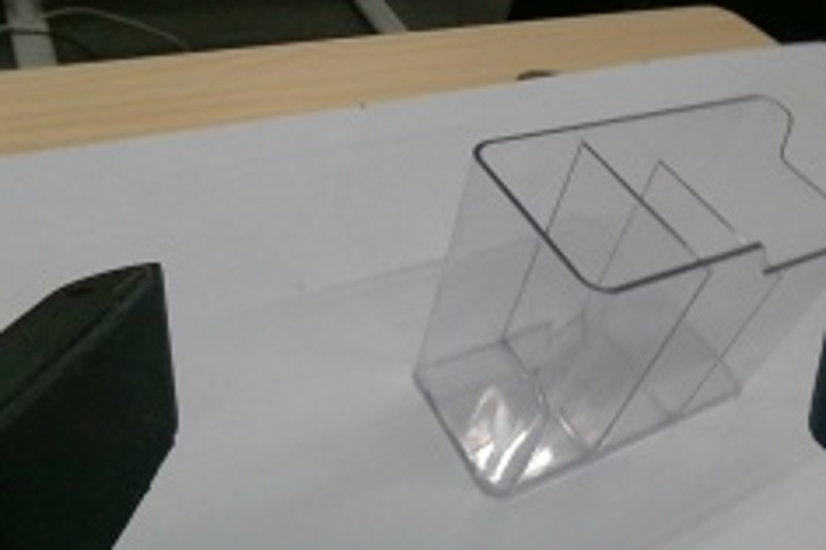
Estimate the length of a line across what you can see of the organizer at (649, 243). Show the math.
Real size ≈ 14.8 cm
Edges: (420, 355), (806, 180)
Size in pixels = √((806 - 420)² + (355 - 180)²) = 424 px
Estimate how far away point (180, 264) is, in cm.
29.7
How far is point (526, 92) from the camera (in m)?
0.435
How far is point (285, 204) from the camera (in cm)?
33.2
